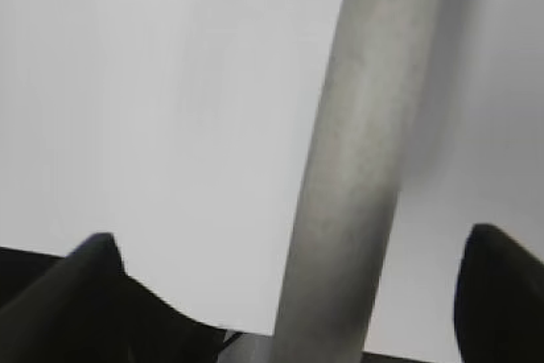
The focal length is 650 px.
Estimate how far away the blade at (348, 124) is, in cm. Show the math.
Physical span ≈ 1.7 cm
Endpoints: (315, 117), (405, 137)
Apparent span = sqrt((405 - 315)^2 + (137 - 117)^2) = 92 px
Depth = focal length * physical span / apparent span = 650 * 1.7 / 92 = 12.0 cm
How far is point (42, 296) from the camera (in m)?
0.09
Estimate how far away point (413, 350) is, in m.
0.30
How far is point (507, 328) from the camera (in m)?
0.10
